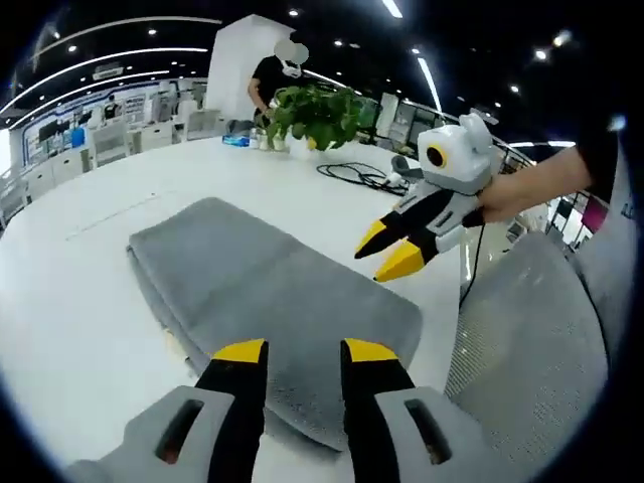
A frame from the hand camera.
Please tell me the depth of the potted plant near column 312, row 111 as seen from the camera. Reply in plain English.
The potted plant near column 312, row 111 sits about 0.583 metres away.
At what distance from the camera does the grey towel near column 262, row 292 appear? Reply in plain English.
The camera is 0.225 metres from the grey towel near column 262, row 292.
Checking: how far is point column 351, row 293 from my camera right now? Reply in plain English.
It's roughly 0.243 metres from the lens.
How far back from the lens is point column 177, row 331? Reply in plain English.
0.161 metres or so.
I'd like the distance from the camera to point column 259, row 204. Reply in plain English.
It's about 0.391 metres away.
